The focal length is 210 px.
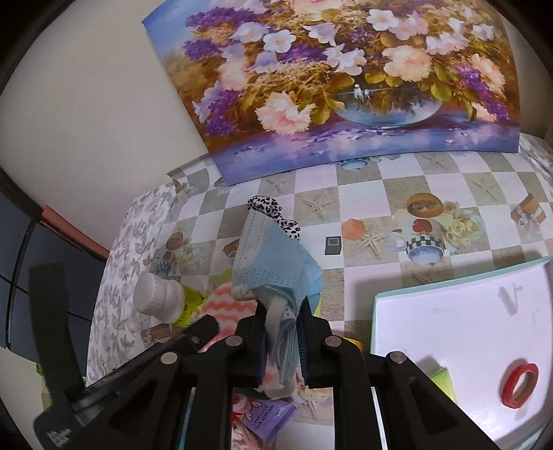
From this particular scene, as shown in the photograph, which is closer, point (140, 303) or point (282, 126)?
point (140, 303)

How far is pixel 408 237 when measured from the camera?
22.0cm

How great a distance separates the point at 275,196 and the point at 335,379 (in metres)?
0.301

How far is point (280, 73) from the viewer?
226 mm

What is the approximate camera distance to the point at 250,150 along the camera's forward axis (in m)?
0.330

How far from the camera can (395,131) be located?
251 millimetres

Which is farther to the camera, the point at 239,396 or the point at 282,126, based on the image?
the point at 282,126

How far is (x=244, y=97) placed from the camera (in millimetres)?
261

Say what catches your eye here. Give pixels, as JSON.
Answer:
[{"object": "blue cloth", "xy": [273, 263]}]

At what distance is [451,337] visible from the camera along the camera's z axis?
0.491 feet

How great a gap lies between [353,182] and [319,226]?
8.5 centimetres

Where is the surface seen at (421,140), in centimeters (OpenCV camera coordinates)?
(21.8, -16.0, 24.6)

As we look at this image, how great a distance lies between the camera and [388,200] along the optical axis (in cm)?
25.1

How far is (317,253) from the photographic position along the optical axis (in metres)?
0.261

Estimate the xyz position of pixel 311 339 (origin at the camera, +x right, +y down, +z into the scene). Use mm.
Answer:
(12, 36, 75)

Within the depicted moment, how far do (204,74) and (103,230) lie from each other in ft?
3.832

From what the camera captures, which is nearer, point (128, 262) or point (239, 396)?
point (239, 396)

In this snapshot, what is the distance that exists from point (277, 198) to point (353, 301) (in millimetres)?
195
